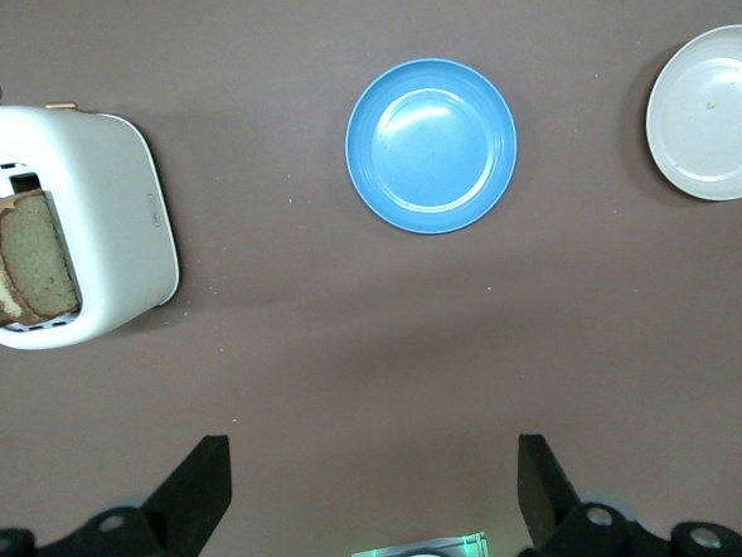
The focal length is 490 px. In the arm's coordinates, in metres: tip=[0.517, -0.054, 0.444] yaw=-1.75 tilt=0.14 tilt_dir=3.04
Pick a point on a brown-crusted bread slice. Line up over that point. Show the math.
Brown-crusted bread slice: at (38, 291)
Going straight down, the gripper lands at: (394, 228)
Gap right in the picture ≈ -0.295 m
Gap up in the picture ≈ -0.015 m
Picture right, in the arm's axes = (cos(yaw), sin(yaw)) = (cos(-1.75), sin(-1.75)) = (-0.178, -0.984)
Picture up, in the arm's axes = (-sin(yaw), cos(yaw)) = (0.984, -0.178)
Move = gap right * picture right + gap up * picture up = -0.295 * (-0.178, -0.984) + (-0.015) * (0.984, -0.178) = (0.038, 0.293) m
Goal = tip + move = (0.517, -0.054) + (0.038, 0.293) = (0.555, 0.239) m
Length of the move = sqrt(0.038^2 + 0.293^2) = 0.295 m
Lined up before the move (within 0.02 m)? 0.295 >= 0.02, so no
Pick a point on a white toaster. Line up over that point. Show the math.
White toaster: at (91, 163)
Going straight down, the gripper lands at: (394, 228)
Gap right in the picture ≈ -0.282 m
Gap up in the picture ≈ 0.088 m
Picture right, in the arm's axes = (cos(yaw), sin(yaw)) = (cos(-1.75), sin(-1.75)) = (-0.178, -0.984)
Picture up, in the arm's axes = (-sin(yaw), cos(yaw)) = (0.984, -0.178)
Move = gap right * picture right + gap up * picture up = -0.282 * (-0.178, -0.984) + 0.088 * (0.984, -0.178) = (0.137, 0.262) m
Goal = tip + move = (0.517, -0.054) + (0.137, 0.262) = (0.654, 0.208) m
Length of the move = sqrt(0.137^2 + 0.262^2) = 0.296 m
Lined up before the move (within 0.02 m)? 0.296 >= 0.02, so no
